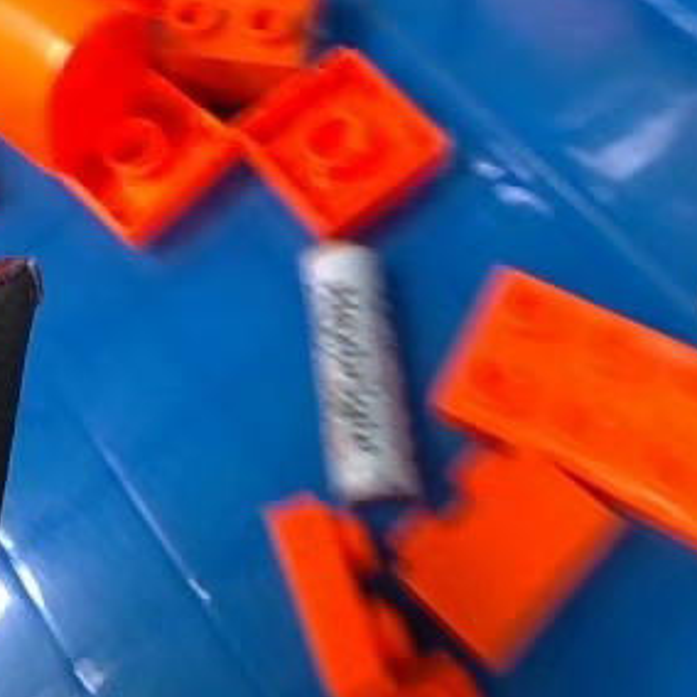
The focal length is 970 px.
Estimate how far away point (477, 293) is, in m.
0.186
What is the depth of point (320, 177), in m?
0.195
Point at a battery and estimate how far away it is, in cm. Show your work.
Pixel: (369, 440)
Edges: (343, 244), (376, 499)
Span in pixels = √((376 - 343)² + (499 - 244)²) = 257 px
Physical span ≈ 4.7 cm
Depth = focal length · physical span / span in pixels = 970 · 4.7 / 257 = 17.7 cm
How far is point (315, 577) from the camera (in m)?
0.155
